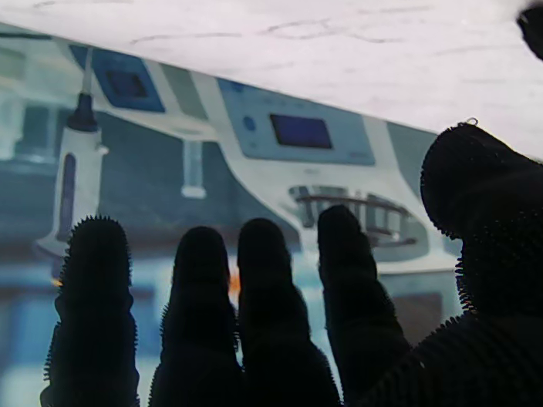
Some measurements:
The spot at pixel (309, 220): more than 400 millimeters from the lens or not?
yes
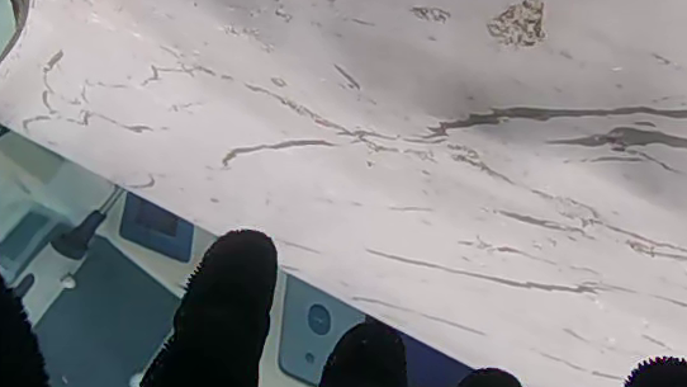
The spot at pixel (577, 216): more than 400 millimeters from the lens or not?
no
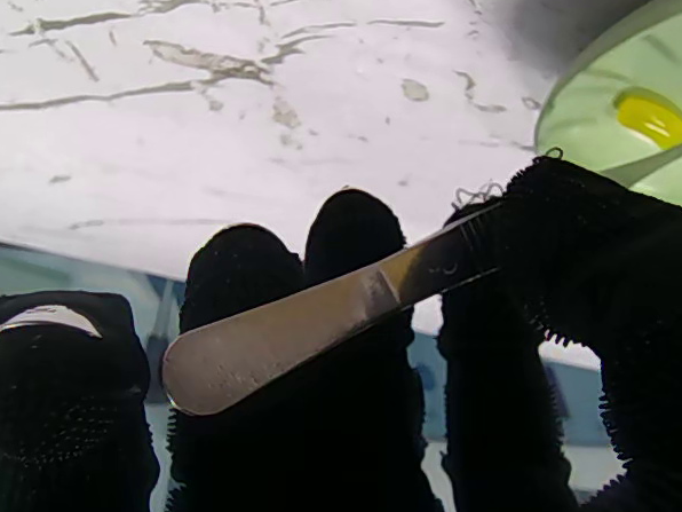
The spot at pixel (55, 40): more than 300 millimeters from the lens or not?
no
